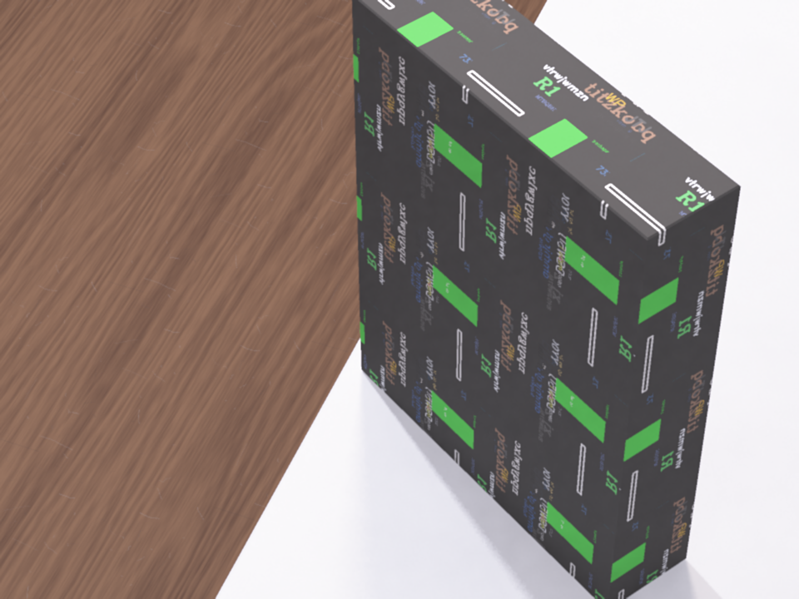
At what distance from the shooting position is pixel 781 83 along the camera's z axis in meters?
1.402

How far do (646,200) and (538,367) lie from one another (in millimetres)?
143

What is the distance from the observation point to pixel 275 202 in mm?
2622

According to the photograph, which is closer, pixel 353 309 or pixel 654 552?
pixel 654 552

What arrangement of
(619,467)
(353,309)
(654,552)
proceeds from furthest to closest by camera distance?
(353,309) → (654,552) → (619,467)

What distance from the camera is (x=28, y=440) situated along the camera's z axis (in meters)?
2.372

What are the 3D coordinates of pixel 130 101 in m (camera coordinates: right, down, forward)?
(-0.331, -0.244, 2.747)

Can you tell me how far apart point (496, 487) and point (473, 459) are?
1.9 cm

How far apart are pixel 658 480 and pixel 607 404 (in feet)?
0.221

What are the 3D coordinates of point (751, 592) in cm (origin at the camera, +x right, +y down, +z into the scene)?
(17.8, 14.9, 113.2)

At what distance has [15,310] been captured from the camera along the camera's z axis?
2.503 meters

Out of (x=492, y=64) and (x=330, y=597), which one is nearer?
(x=492, y=64)

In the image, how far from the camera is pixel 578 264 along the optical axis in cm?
98.8

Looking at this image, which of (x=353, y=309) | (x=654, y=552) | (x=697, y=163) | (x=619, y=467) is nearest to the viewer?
(x=697, y=163)

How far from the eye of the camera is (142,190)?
103.79 inches

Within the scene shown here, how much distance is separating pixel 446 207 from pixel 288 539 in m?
0.207

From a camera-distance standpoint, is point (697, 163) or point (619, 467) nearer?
point (697, 163)

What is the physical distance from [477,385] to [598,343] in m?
0.133

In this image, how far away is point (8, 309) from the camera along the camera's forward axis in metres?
2.505

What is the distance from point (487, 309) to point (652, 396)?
0.104 m

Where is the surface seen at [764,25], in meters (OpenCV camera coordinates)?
(0.236, -0.177, 1.442)

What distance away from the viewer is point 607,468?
1.054m

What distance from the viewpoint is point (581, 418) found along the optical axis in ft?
3.452
